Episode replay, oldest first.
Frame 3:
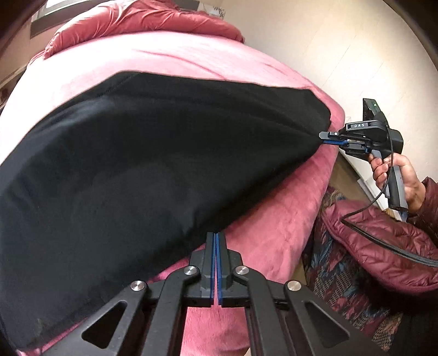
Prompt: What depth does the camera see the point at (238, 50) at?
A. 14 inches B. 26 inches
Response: B.

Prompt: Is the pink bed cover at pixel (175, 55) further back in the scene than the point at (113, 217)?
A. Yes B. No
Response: A.

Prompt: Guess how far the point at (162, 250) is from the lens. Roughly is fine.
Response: 4 inches

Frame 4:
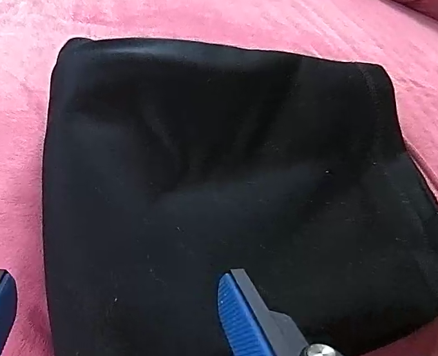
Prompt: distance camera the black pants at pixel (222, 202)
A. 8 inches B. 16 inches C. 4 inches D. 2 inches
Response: A.

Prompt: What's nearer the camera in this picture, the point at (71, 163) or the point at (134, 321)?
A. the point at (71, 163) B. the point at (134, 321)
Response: B.

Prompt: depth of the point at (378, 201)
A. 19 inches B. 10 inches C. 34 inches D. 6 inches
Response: B.

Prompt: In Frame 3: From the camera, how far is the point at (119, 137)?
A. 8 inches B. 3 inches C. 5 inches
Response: C.

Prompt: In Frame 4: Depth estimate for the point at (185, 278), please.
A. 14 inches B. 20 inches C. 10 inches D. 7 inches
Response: D.

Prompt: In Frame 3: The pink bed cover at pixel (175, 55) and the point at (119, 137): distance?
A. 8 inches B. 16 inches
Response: B.

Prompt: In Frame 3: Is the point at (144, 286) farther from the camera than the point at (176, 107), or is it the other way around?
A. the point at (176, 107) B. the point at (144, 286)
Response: A.

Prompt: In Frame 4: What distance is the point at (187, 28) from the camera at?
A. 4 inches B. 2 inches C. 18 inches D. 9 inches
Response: C.

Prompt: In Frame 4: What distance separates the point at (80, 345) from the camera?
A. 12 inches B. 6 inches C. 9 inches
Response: B.

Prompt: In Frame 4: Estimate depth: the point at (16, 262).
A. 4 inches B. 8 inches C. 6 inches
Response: B.

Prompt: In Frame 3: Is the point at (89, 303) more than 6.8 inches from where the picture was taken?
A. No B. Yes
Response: A.

